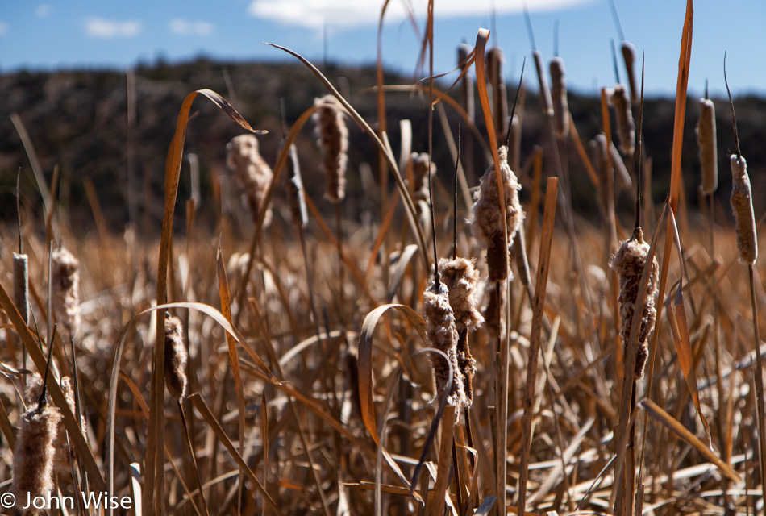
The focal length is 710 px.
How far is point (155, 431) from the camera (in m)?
0.72
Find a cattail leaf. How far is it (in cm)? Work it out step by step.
Location: (231, 346)
Edges: (219, 246), (240, 484)
Apparent size = √((240 − 219)² + (484 − 246)²) = 239 px
Real size ≈ 25.6 cm
Distance = focal length × real size / apparent size = 710 × 25.6 / 239 = 76.1 cm
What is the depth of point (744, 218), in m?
0.74
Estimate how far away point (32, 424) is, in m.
0.67
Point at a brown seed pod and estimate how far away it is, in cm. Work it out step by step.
Location: (629, 294)
Edges: (634, 235), (640, 376)
Apparent size = √((640 − 634)² + (376 − 235)²) = 141 px
Real size ≈ 13.9 cm
Distance = focal length × real size / apparent size = 710 × 13.9 / 141 = 70.0 cm
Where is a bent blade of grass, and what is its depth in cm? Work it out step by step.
Location: (379, 146)
Edges: (271, 43), (427, 268)
Apparent size = √((427 − 271)² + (268 − 43)²) = 274 px
Real size ≈ 30.8 cm
Distance = focal length × real size / apparent size = 710 × 30.8 / 274 = 79.8 cm
